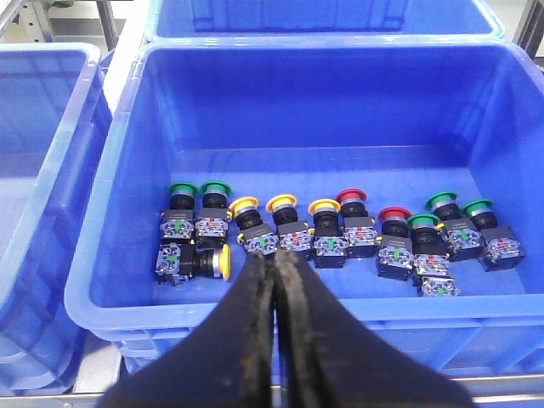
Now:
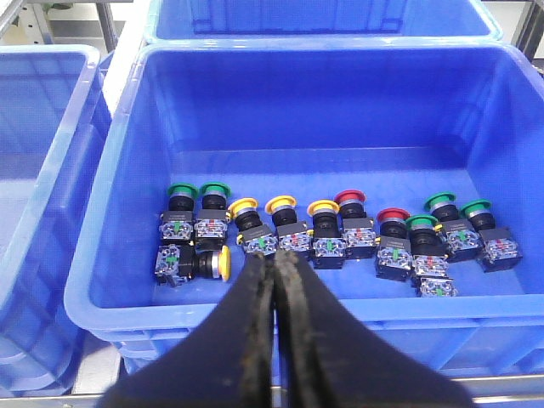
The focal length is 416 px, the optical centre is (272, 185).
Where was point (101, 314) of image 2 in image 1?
[102, 313]
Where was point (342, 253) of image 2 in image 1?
[344, 252]
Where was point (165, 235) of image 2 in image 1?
[165, 234]
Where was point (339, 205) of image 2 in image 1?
[340, 204]
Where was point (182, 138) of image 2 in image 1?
[182, 137]
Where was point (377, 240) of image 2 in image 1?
[379, 239]
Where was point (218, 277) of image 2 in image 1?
[219, 276]
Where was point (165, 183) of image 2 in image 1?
[165, 181]
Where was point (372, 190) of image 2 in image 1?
[374, 189]
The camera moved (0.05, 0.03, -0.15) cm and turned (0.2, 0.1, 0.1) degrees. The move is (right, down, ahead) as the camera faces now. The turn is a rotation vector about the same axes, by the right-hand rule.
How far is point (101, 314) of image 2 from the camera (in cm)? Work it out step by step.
In image 1: (102, 313)
Lens distortion: small
Corrected for the turn = (102, 313) rotated by (-0.2, -0.1, -0.1) degrees = (101, 315)
Shift in y = 315 − 314 = 1 px, too small to triangulate
Estimated depth ≈ 26.6 cm
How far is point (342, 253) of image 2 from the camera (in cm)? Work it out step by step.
In image 1: (344, 252)
Lens distortion: small
Corrected for the turn = (344, 252) rotated by (-0.2, -0.1, -0.1) degrees = (343, 253)
Shift in x = 343 − 342 = 1 px, too small to triangulate
Estimated depth ≈ 45.0 cm
